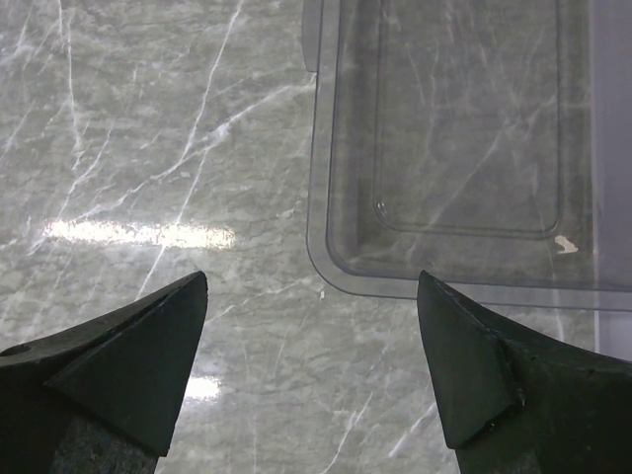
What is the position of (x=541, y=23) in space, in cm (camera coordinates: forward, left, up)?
(39.7, -22.6, 21.9)

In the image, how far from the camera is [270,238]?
1.212 ft

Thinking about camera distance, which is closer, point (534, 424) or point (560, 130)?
point (534, 424)

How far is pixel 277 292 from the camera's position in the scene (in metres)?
0.364

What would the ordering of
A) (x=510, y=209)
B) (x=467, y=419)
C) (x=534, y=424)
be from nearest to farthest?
(x=534, y=424) < (x=467, y=419) < (x=510, y=209)

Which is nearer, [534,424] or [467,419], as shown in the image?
[534,424]

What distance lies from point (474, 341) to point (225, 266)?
0.990 ft

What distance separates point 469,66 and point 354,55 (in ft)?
0.386

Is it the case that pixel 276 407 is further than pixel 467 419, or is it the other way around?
pixel 276 407

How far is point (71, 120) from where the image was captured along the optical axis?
0.379 meters

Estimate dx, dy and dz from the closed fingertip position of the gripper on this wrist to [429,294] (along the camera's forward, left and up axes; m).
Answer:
(-0.016, -0.041, -0.002)

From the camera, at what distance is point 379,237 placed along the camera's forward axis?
1.216 ft

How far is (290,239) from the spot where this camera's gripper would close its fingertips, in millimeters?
222

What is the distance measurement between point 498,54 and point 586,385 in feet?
1.381

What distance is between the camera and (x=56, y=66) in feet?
1.263

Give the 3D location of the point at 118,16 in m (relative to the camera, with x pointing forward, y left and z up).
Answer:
(0.392, 0.209, 0.223)

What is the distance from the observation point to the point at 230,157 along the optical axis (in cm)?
37.7

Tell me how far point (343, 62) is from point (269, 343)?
0.931 ft

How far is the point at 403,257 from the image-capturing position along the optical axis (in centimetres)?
36.9

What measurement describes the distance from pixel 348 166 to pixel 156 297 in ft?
0.933

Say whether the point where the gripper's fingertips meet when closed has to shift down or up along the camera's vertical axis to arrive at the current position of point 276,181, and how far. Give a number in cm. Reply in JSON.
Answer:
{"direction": "up", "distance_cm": 7.0}

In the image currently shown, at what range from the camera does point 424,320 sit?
13.9 centimetres

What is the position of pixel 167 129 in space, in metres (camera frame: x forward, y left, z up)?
(0.379, 0.153, 0.103)

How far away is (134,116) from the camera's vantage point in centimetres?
38.1

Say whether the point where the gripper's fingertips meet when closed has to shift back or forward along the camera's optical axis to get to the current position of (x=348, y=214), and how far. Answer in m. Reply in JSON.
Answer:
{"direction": "forward", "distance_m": 0.224}

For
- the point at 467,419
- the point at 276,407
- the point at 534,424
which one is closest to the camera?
the point at 534,424

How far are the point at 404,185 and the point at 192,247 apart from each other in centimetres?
21.2
